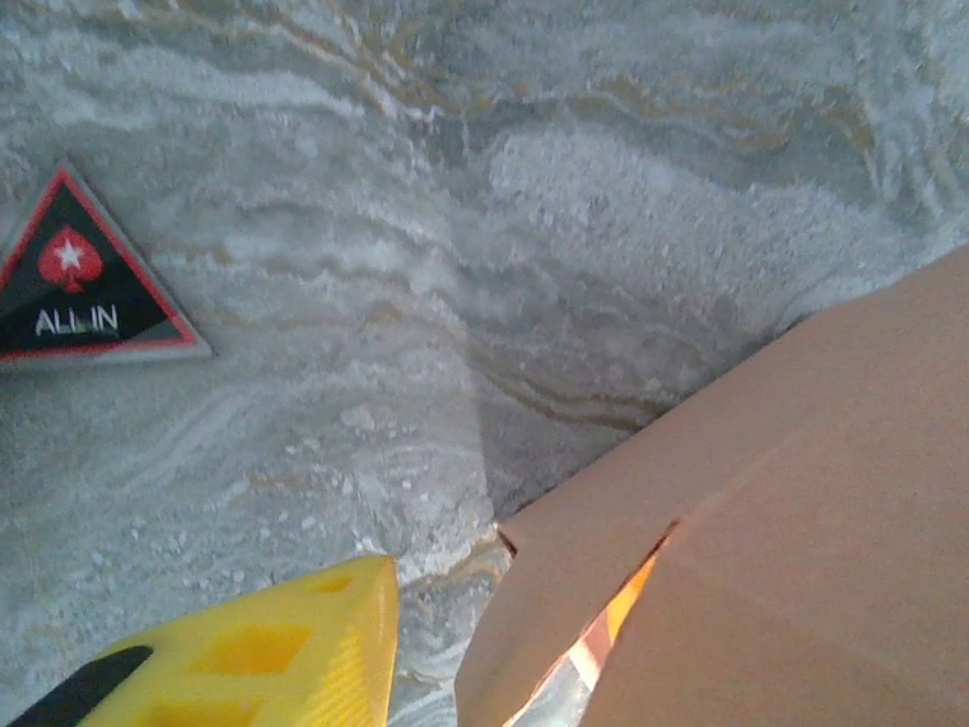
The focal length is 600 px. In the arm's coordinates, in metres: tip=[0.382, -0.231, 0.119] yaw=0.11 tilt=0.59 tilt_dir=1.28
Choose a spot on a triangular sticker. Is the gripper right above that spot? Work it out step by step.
Triangular sticker: at (82, 302)
Spot straight below the gripper: (421, 502)
Gap right in the image: about -0.095 m
Gap up in the image: about 0.059 m
Image right, in the arm's axes = (cos(yaw), sin(yaw)) = (cos(0.11), sin(0.11)) = (0.994, 0.110)
Image up, in the arm's axes = (-sin(yaw), cos(yaw)) = (-0.110, 0.994)
Move = gap right * image right + gap up * image up = -0.095 * (0.994, 0.110) + 0.059 * (-0.110, 0.994) = (-0.101, 0.048) m
Target = tip + move = (0.382, -0.231) + (-0.101, 0.048) = (0.281, -0.183) m
Length of the move = sqrt((-0.101)^2 + 0.048^2) = 0.112 m
Lined up (within 0.02 m)? 0.112 >= 0.02, so no
